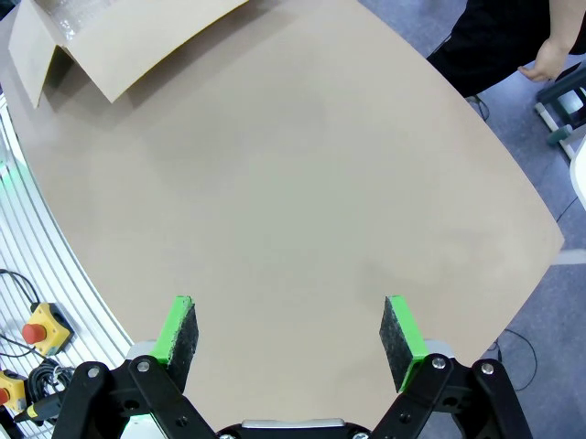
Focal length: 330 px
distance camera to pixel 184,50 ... 44.8 cm
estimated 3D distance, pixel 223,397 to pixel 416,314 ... 27.8 cm
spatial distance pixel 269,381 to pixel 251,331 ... 7.2 cm
